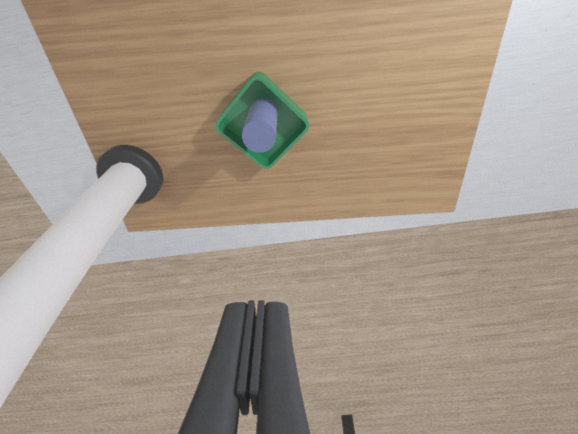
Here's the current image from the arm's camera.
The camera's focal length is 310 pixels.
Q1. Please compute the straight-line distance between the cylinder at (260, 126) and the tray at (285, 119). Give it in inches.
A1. Around 3.8 in.

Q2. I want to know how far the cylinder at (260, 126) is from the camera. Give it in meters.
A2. 0.343 m.

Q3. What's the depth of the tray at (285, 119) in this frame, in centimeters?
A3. Close to 42.9 cm.

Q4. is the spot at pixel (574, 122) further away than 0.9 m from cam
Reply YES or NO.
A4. NO

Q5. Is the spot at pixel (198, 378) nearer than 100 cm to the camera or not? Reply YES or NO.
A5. NO

